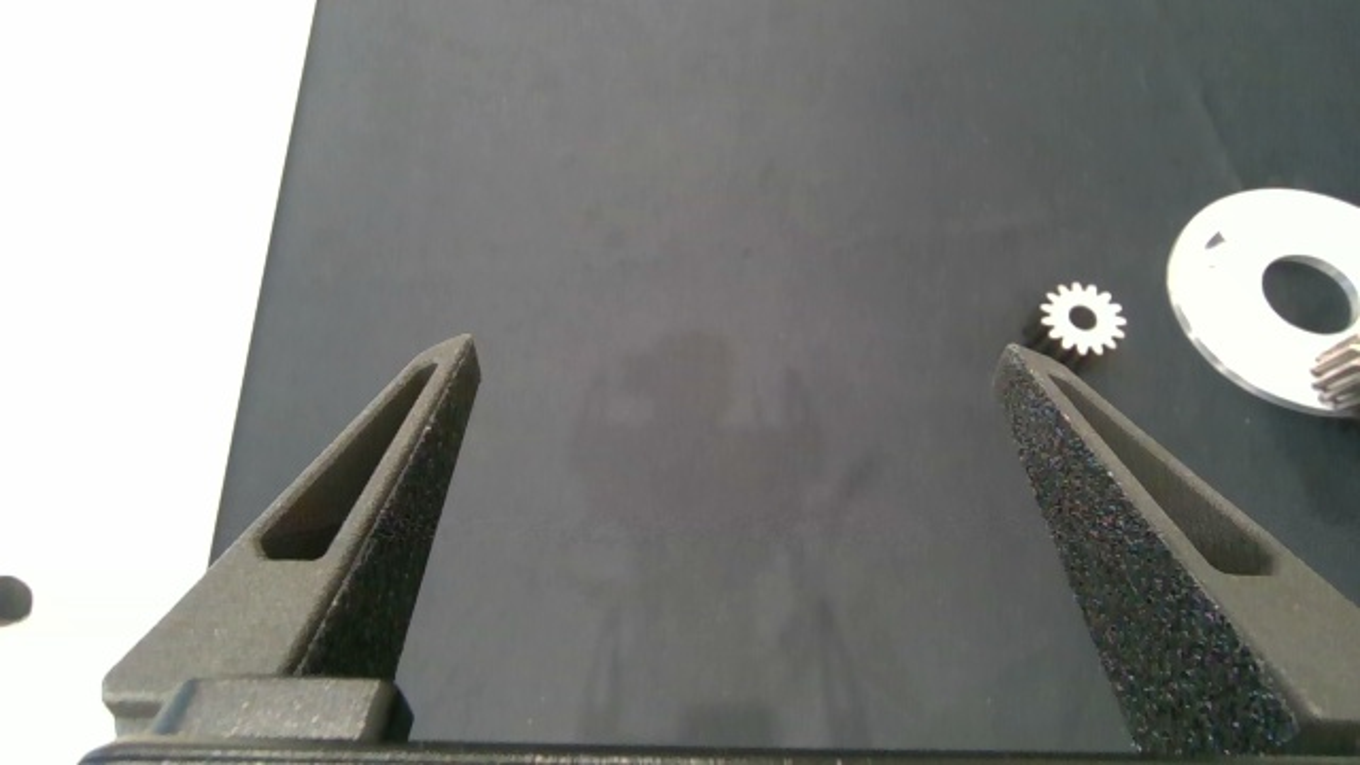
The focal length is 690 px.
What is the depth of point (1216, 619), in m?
0.07
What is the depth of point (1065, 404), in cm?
10.6
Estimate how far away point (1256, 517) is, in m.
0.34
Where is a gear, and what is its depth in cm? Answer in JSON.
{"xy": [1078, 328], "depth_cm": 36.4}
